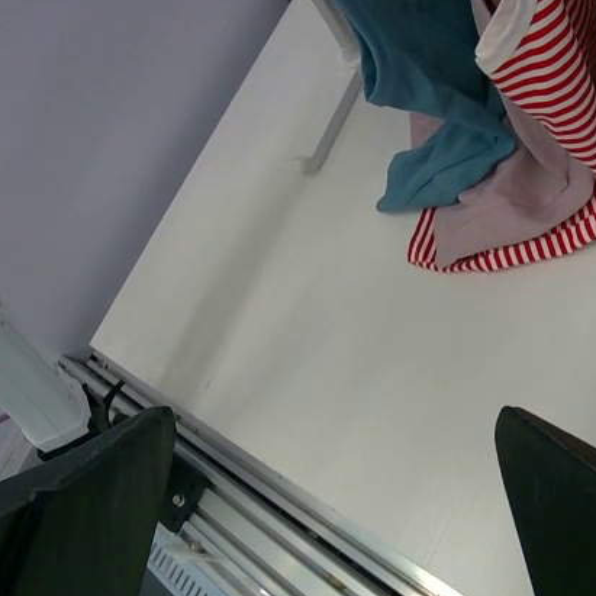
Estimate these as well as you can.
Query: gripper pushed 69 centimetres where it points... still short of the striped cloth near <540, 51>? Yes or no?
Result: No.
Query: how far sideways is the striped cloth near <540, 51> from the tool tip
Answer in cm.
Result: That's 12.5 centimetres right.
